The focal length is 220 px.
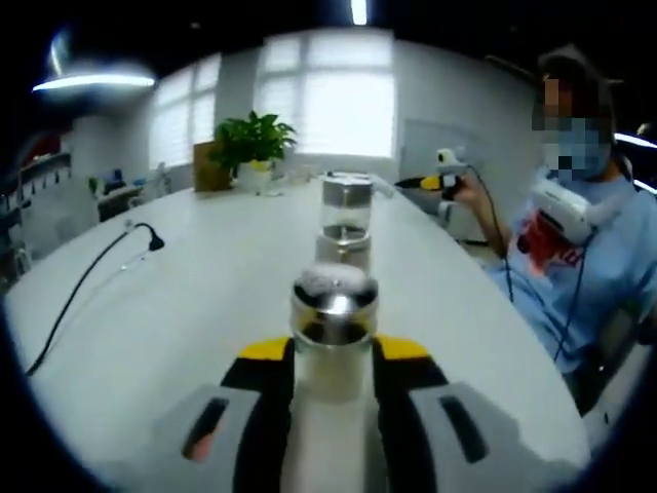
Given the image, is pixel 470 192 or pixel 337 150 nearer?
pixel 470 192

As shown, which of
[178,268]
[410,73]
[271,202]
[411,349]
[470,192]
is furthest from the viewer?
[410,73]

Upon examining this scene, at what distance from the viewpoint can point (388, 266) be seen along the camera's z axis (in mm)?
308

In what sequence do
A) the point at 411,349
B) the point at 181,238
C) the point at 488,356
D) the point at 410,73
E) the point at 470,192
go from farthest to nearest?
the point at 410,73
the point at 470,192
the point at 181,238
the point at 488,356
the point at 411,349

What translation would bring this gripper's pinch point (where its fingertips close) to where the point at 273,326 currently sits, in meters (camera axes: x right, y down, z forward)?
(-0.055, 0.028, 0.063)

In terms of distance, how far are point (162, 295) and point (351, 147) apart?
243.2 cm

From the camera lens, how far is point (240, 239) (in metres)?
0.37

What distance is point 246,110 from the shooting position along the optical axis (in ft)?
7.29

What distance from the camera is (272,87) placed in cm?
208.6

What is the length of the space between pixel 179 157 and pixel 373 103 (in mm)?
3011

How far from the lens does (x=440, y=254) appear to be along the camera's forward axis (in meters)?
0.35

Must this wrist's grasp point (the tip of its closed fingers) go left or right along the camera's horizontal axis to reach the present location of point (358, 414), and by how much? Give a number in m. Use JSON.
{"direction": "right", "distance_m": 0.019}

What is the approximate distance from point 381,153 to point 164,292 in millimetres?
2453

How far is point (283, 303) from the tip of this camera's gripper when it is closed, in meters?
0.11

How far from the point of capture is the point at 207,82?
2.08 m

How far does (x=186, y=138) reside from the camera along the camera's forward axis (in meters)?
2.45

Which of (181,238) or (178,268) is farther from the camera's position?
(181,238)

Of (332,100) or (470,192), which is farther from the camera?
(332,100)

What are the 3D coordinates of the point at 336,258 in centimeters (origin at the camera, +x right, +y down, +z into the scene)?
(0.1, 1.1, 15.8)

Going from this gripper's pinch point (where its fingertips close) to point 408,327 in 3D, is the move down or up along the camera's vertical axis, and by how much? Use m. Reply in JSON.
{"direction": "down", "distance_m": 0.032}

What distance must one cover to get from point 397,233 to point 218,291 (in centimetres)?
35.9

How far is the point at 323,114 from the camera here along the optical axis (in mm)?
2179

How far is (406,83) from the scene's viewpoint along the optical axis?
188.2 cm

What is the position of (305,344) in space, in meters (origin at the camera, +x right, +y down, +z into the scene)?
(-0.015, 0.052, 0.101)

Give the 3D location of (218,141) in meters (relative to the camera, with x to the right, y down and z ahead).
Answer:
(-0.536, -0.474, 0.802)

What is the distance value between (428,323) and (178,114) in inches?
158.12

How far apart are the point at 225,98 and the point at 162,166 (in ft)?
4.15
